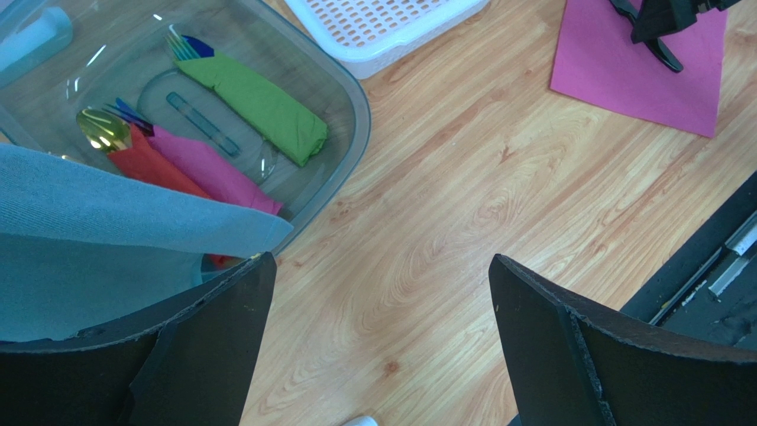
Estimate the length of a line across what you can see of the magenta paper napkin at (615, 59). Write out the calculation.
True span ≈ 20.4 cm
Edges: (557, 52), (720, 74)
Span in the image = sqrt((720 - 557)^2 + (74 - 52)^2) = 164 px
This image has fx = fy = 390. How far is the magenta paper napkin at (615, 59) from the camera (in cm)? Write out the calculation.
Depth = focal length * true span / span in the image = 390 * 20.4 / 164 = 48.5 cm
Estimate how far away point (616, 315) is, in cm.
9.0
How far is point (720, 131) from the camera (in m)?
0.452
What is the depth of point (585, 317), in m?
0.086
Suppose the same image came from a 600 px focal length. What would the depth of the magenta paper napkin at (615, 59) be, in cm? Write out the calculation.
Depth = focal length * true span / span in the image = 600 * 20.4 / 164 = 74.6 cm
